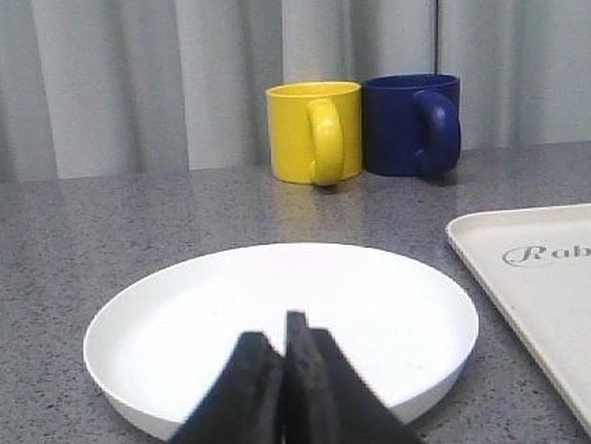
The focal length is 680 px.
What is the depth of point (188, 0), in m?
0.657
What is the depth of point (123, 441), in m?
0.278
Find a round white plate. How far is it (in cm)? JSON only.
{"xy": [184, 334], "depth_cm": 36.0}
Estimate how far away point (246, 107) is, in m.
0.704
